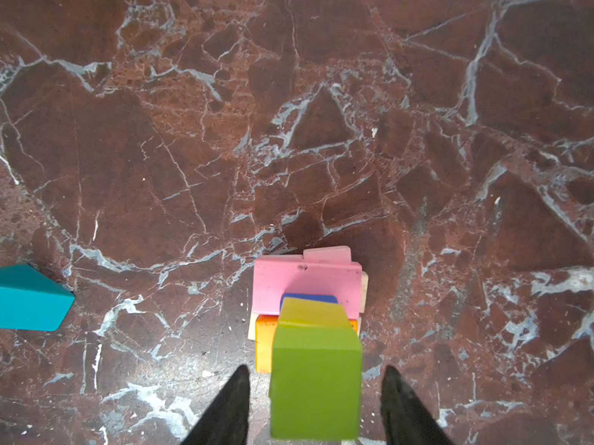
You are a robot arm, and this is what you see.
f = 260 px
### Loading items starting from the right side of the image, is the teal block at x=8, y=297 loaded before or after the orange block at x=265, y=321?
After

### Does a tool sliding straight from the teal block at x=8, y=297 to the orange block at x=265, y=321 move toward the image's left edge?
No

